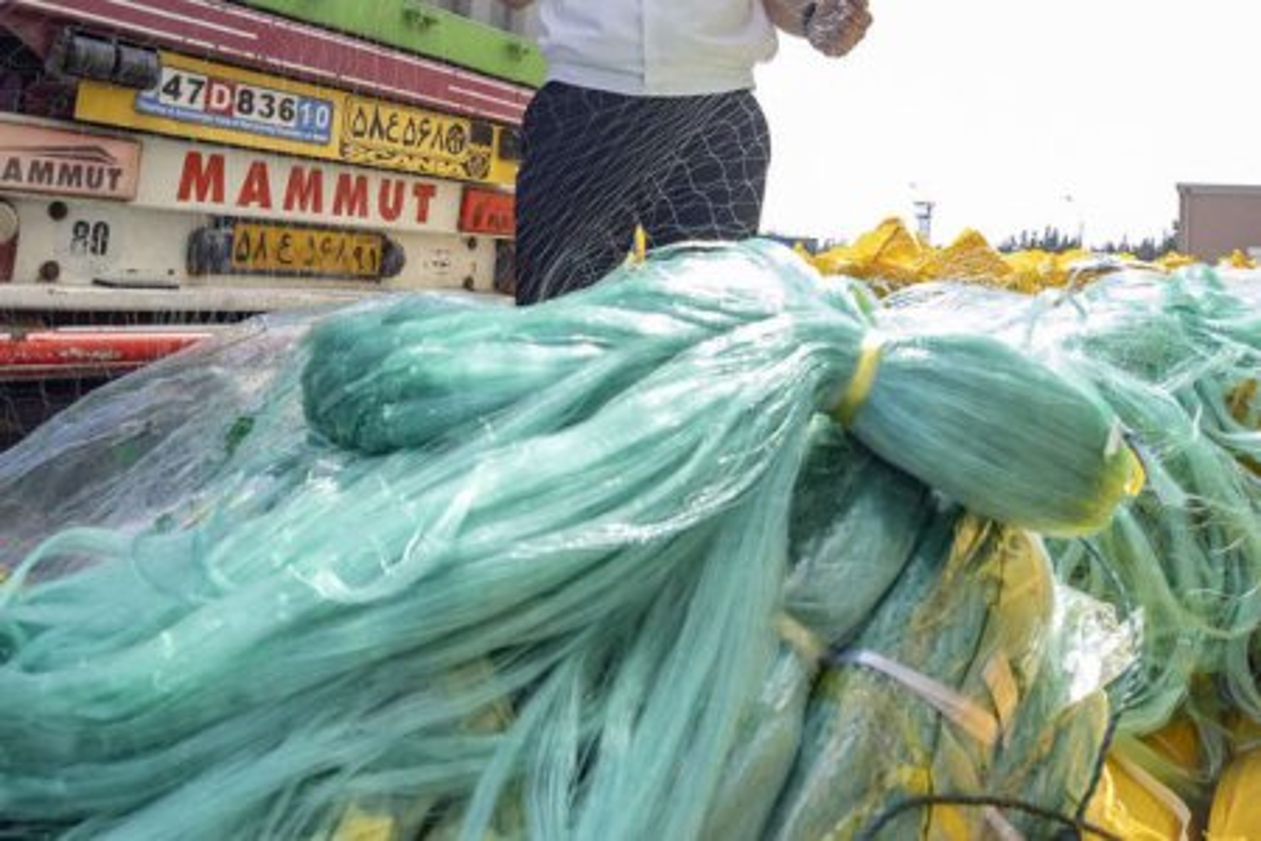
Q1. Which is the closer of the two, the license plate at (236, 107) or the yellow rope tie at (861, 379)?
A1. the yellow rope tie

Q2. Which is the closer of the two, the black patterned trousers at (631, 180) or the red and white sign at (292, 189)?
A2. the black patterned trousers

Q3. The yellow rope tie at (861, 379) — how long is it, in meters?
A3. 0.115 m

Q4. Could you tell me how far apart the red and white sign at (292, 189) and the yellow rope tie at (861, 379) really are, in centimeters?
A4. 265.3 cm

